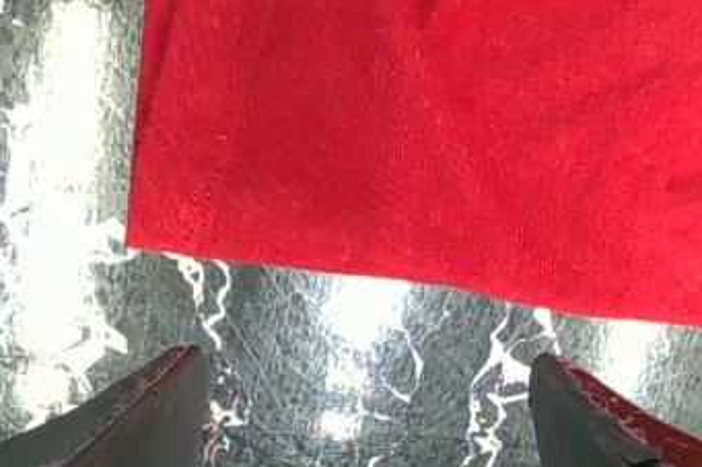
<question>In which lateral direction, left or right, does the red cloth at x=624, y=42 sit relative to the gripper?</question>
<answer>right</answer>
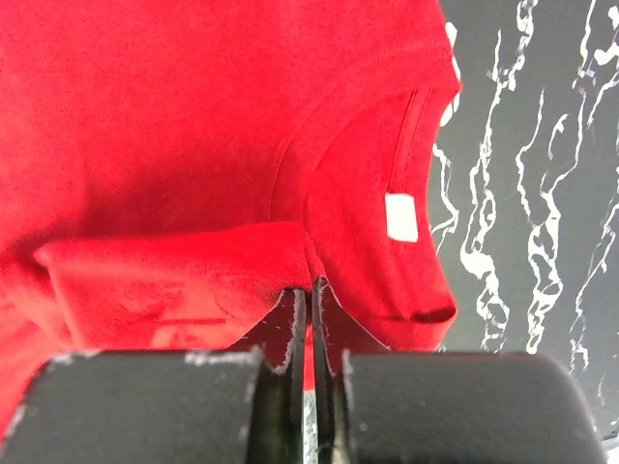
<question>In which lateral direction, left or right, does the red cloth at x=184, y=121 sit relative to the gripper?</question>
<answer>left</answer>
